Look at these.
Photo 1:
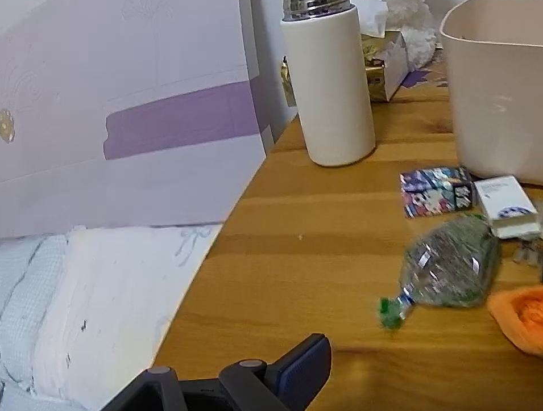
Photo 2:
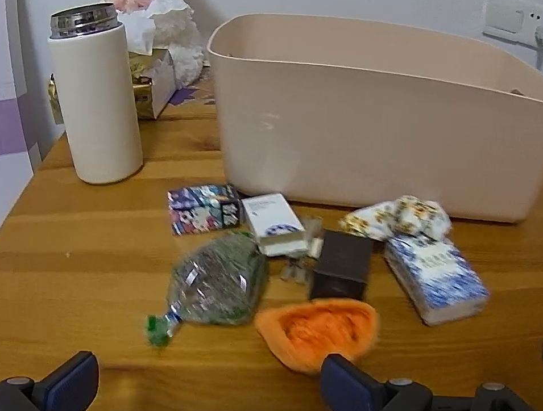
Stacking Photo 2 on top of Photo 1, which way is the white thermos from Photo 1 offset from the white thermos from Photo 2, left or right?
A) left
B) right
B

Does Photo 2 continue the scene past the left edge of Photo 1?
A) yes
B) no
B

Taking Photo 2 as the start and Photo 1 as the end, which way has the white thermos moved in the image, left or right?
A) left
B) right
B

